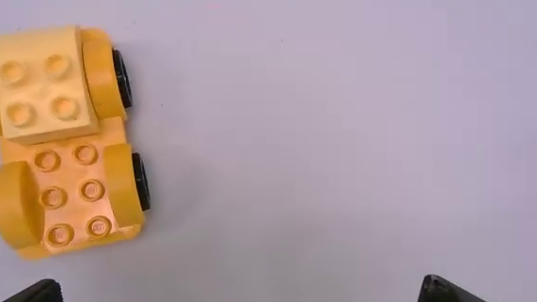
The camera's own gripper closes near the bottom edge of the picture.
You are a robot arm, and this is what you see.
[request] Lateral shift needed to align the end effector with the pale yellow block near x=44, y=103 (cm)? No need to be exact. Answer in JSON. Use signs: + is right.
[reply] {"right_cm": -7}
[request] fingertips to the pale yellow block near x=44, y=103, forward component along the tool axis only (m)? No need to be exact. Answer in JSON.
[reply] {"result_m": 0.06}
